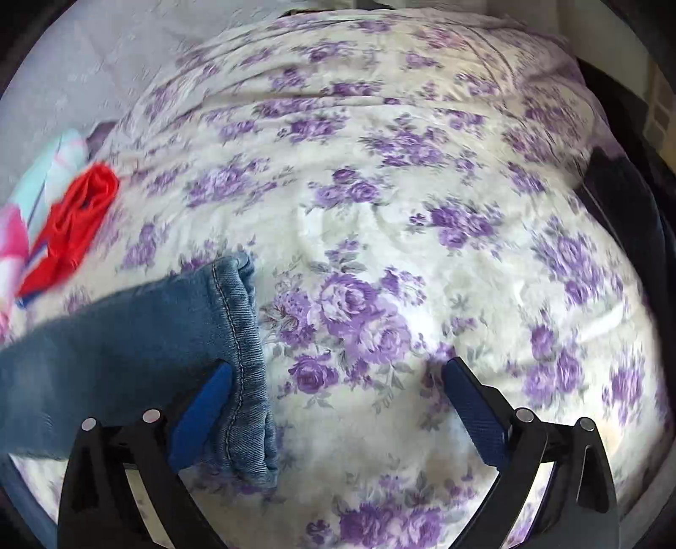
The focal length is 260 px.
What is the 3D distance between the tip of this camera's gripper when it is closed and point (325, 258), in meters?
0.053

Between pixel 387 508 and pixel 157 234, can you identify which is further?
pixel 157 234

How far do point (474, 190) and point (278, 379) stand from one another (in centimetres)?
16.8

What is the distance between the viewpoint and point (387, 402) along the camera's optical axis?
0.096m

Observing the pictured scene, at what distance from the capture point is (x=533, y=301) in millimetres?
109

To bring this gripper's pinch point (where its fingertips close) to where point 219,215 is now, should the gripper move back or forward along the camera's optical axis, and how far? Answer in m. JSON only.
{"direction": "forward", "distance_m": 0.032}

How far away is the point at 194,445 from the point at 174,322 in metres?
0.068

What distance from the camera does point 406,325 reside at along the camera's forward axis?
112 millimetres

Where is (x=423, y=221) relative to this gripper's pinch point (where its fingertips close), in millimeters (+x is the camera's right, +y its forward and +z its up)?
(47, 12, 75)

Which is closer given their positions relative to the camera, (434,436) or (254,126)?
(434,436)

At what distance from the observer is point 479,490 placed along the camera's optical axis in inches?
2.75

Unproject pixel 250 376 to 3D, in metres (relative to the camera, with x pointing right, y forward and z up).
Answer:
(-0.035, 0.096, -0.035)

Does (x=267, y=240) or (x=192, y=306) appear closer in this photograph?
(x=192, y=306)

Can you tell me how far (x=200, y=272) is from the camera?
121 mm

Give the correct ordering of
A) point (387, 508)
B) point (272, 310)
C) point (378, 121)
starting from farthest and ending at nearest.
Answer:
point (378, 121) > point (272, 310) > point (387, 508)

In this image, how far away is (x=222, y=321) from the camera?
0.105 metres

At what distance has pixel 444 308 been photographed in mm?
114

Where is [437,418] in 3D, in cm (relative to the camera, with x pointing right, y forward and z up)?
(3.9, 9.0, -5.2)

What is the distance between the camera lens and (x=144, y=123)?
0.841 feet

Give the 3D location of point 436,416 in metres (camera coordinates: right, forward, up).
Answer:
(0.039, 0.091, -0.052)

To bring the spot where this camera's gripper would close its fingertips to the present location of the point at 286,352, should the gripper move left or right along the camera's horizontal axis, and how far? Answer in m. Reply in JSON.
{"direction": "left", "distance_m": 0.025}

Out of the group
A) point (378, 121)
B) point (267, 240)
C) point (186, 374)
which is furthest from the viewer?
point (378, 121)

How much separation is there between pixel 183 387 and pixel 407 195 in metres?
0.163

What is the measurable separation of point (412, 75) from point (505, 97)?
0.130 meters

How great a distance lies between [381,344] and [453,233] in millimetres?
77

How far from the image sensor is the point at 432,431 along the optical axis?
0.088 metres

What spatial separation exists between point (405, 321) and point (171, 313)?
11.6 centimetres
